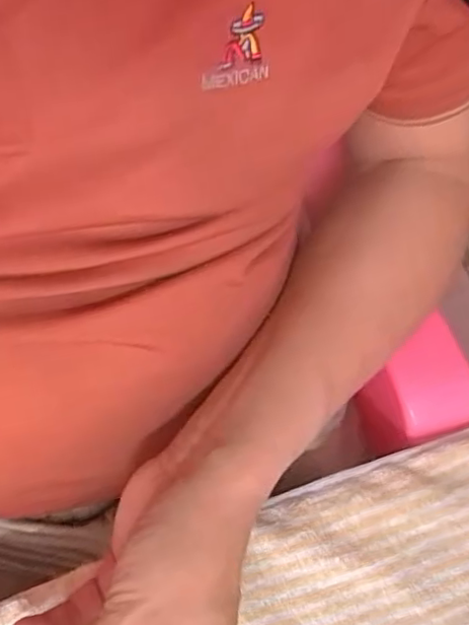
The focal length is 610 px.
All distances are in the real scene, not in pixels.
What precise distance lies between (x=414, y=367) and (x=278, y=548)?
14.6 centimetres

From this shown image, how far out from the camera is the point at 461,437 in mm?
347

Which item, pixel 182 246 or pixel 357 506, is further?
pixel 357 506

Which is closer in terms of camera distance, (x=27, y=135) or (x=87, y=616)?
(x=27, y=135)

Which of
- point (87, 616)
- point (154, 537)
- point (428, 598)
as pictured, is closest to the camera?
point (154, 537)

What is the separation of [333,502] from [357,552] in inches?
1.08

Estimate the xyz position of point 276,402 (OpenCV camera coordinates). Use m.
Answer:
(0.020, 0.042, 0.287)

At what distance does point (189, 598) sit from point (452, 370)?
215 millimetres

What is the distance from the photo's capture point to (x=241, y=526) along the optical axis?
25.8 centimetres

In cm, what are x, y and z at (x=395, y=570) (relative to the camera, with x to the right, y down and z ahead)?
(8.5, 13.6, 31.8)

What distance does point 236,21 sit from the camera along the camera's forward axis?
22.0 cm

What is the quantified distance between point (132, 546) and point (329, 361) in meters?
0.13

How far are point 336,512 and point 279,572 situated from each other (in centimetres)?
4.4

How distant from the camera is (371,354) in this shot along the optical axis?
0.31 m

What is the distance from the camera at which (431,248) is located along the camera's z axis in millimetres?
329

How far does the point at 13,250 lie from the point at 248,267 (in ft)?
0.37

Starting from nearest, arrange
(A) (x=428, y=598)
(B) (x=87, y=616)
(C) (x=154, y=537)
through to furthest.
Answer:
(C) (x=154, y=537) → (B) (x=87, y=616) → (A) (x=428, y=598)

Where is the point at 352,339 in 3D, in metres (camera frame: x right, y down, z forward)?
(0.059, 0.014, 0.310)

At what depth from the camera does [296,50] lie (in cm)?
23.8

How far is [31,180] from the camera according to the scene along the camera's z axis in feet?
0.79

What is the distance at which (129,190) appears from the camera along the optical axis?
257 mm

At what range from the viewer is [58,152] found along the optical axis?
238mm

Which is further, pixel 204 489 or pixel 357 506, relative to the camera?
pixel 357 506
